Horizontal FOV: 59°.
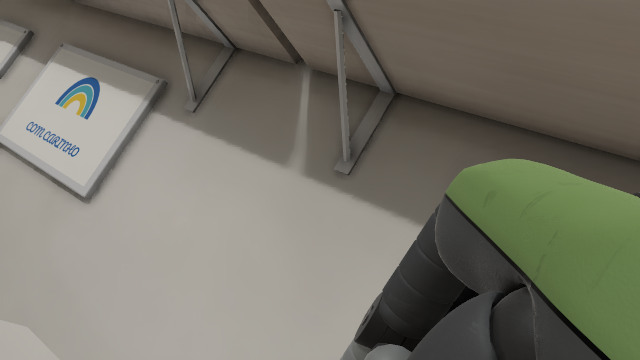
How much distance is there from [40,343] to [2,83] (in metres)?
0.845

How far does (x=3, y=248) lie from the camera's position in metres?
0.799

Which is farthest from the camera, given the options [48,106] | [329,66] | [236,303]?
[48,106]

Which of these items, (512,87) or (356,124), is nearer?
(512,87)

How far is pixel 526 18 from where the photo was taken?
39.4 centimetres

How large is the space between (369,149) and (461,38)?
0.179m

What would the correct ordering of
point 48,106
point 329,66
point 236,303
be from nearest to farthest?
point 236,303
point 329,66
point 48,106

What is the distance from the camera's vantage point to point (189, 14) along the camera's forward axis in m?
0.754

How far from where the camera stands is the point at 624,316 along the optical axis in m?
0.065

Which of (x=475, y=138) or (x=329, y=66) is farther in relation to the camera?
(x=329, y=66)

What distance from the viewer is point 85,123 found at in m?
0.824

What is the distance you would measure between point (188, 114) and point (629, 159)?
1.704ft

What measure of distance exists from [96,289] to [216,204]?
18.3 centimetres

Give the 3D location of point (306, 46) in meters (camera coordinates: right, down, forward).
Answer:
(-0.015, -0.151, 0.642)

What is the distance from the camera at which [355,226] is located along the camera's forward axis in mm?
573

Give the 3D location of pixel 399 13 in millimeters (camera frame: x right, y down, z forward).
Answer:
(66, -139, 476)

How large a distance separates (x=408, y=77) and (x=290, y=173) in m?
0.168

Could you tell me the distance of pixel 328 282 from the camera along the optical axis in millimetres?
559

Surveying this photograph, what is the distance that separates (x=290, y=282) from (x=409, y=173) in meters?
0.163

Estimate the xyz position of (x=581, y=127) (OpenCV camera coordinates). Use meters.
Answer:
(0.222, -0.045, 0.484)

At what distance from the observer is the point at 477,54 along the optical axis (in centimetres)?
46.9

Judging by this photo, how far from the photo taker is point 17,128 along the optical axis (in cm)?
89.5

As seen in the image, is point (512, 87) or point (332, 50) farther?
point (332, 50)
